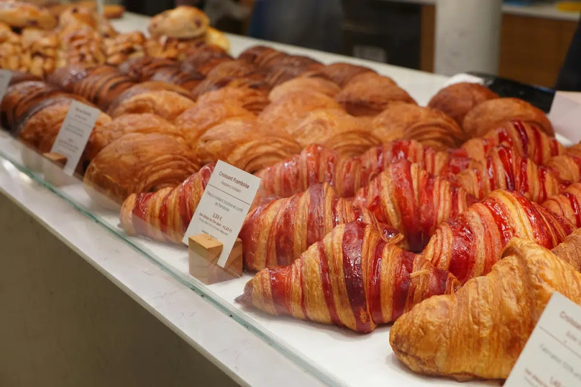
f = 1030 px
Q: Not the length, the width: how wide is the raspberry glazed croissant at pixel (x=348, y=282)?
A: About 0.073 metres.
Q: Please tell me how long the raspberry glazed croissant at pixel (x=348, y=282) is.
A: Probably 0.148 metres.
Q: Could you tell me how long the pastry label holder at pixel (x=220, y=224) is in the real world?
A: close to 0.091 metres
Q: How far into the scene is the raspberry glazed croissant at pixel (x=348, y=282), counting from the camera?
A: I'd say 0.701 metres.
